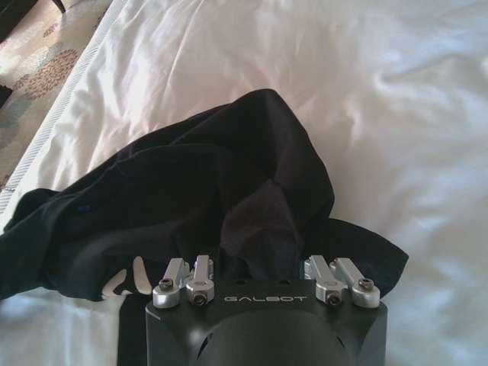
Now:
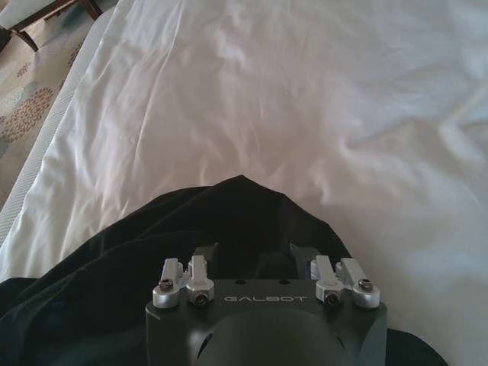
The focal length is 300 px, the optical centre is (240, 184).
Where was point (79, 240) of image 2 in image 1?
[107, 156]
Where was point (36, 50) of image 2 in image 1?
[63, 12]
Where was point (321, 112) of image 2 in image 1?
[359, 48]
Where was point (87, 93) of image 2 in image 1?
[119, 33]
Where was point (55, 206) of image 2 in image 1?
[83, 132]
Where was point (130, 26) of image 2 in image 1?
out of view
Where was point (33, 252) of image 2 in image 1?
[61, 171]
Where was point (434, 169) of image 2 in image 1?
[472, 99]
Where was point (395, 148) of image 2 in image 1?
[433, 80]
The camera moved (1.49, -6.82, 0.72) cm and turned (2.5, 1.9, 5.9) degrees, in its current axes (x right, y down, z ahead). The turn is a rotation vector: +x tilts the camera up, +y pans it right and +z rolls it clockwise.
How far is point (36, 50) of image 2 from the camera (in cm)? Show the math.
In image 1: (63, 12)
Lens distortion: small
Without the rotation = (63, 12) rotated by (-2.5, -1.9, -5.9) degrees = (37, 45)
Parallax in y = 45 - 50 = -5 px, too small to triangulate
Estimated depth: about 314.1 cm
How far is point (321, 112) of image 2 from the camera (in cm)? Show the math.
In image 1: (359, 48)
Lens distortion: small
Without the rotation = (359, 48) rotated by (-2.5, -1.9, -5.9) degrees = (332, 54)
Parallax in y = 54 - 112 = -58 px
Pixels from centre = 54 - 184 = -130 px
Depth = (focal length * move down - pixels from centre * move ahead) / parallax = (300 * (-6.82) - (-130) * 0.72) / (-58) = (-2046 - (-93.6)) / (-58) = -1952.4 / (-58) = 33.7 cm
